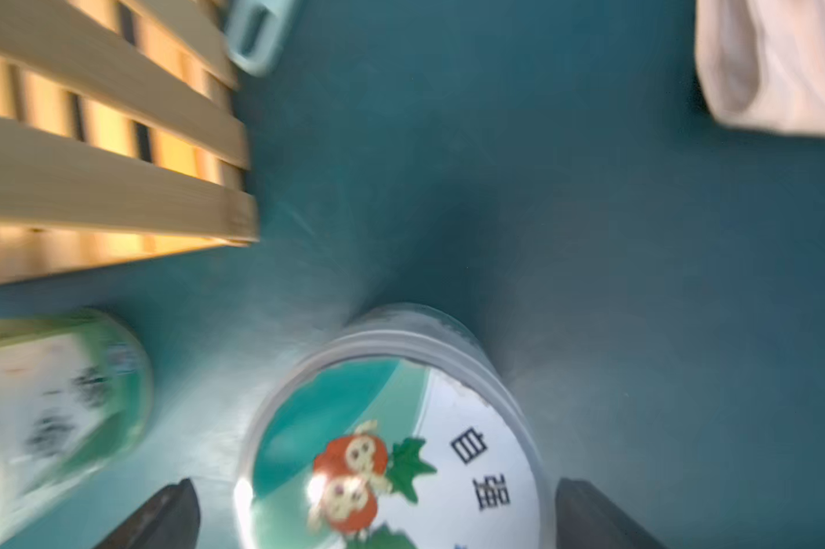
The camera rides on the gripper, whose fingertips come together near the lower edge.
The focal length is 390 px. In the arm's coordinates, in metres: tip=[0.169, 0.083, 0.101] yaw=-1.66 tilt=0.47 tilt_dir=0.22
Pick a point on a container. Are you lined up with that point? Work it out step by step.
Container: at (392, 502)
Spot straight below the gripper: (370, 510)
Gap right in the image ≈ 0.006 m
Gap up in the image ≈ 0.004 m
Image right, in the arm's axes = (cos(yaw), sin(yaw)) = (cos(-1.66), sin(-1.66)) = (-0.089, -0.996)
Image up, in the arm's axes = (-sin(yaw), cos(yaw)) = (0.996, -0.089)
Move = gap right × image right + gap up × image up = 0.006 × (-0.089, -0.996) + 0.004 × (0.996, -0.089) = (0.003, -0.006) m
Target = tip + move = (0.169, 0.083) + (0.003, -0.006) = (0.172, 0.077) m
Distance to move = √(0.003² + (-0.006)²) = 0.007 m
Lined up (within 0.02 m)? 0.007 < 0.02, so yes
